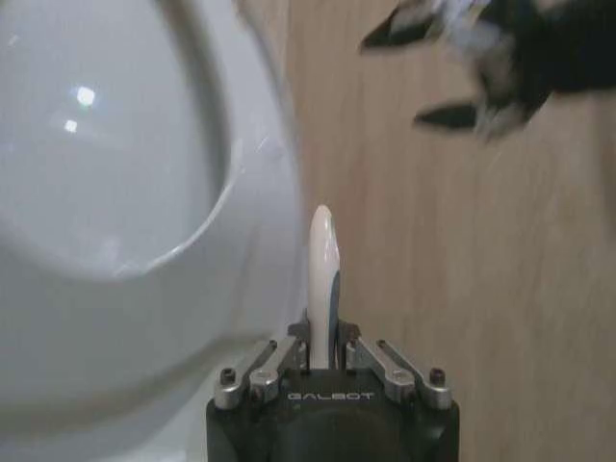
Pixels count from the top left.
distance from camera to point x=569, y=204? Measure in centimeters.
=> 45.9 cm
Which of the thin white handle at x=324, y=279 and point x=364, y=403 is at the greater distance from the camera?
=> The thin white handle at x=324, y=279
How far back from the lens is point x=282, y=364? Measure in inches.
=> 5.2 in
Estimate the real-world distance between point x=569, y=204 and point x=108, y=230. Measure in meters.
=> 0.588 m
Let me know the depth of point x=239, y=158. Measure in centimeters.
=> 29.9 cm
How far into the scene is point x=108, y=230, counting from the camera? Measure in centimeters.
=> 26.6 cm
